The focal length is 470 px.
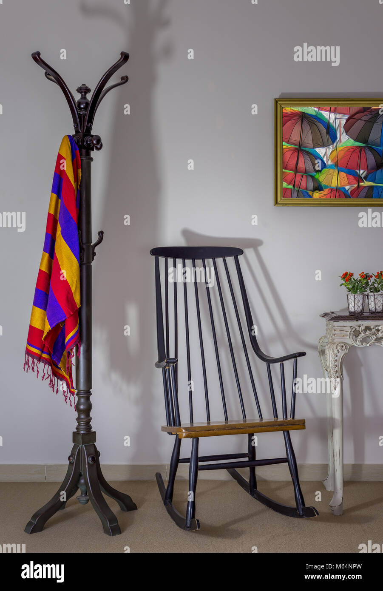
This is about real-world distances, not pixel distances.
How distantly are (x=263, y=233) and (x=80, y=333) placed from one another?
109 centimetres

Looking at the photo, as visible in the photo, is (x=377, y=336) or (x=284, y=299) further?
(x=284, y=299)

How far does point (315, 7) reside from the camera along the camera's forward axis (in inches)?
95.2

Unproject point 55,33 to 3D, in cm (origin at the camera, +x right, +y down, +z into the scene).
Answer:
(-71, -136, 241)

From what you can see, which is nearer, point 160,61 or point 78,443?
point 78,443

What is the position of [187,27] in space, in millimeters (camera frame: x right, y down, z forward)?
(-22, -1391, 2414)

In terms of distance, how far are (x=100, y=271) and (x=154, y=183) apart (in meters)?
0.54

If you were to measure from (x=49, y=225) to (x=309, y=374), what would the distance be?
1469mm

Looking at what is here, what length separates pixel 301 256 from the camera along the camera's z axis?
2.43 m

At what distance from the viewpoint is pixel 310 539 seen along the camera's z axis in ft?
5.67

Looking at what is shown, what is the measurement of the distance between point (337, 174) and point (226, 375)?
118 centimetres

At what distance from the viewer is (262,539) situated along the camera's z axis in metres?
1.72

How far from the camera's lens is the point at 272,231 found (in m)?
2.43

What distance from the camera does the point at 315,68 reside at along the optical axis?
2.41 meters

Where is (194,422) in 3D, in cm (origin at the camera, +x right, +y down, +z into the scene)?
(2, 66, 240)

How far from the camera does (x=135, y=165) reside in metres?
2.43

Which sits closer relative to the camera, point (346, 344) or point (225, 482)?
point (346, 344)

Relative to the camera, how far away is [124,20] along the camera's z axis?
2.41 m

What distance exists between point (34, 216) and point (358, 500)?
209cm

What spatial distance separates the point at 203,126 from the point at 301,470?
6.05ft

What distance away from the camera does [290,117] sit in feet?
7.85
